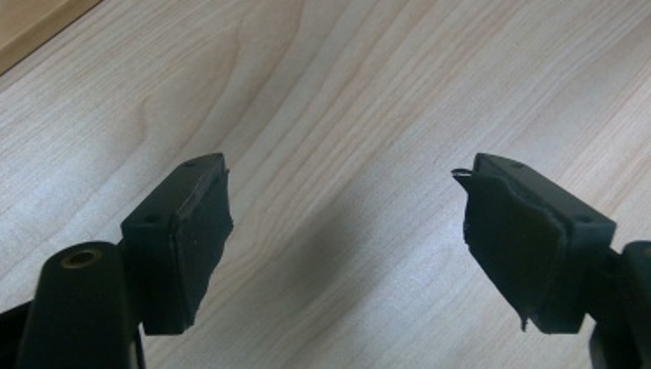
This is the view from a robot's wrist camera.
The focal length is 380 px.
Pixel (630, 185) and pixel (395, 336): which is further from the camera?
pixel (630, 185)
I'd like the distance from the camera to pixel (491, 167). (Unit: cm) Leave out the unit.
9.5
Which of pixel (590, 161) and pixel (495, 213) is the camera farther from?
pixel (590, 161)
